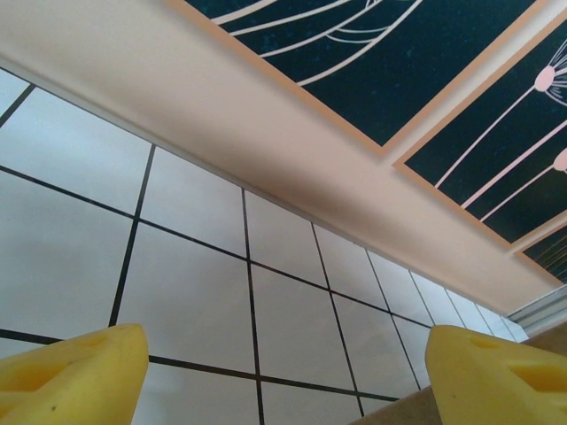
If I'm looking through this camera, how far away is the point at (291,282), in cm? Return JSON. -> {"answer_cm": 32.5}
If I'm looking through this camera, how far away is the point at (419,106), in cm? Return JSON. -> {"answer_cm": 38.5}
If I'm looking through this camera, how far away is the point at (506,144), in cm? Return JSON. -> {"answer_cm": 43.9}
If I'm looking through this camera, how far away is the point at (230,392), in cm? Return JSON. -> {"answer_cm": 21.5}
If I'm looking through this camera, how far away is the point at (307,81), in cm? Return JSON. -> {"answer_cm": 34.9}
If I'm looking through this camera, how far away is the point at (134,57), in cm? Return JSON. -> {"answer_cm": 31.1}
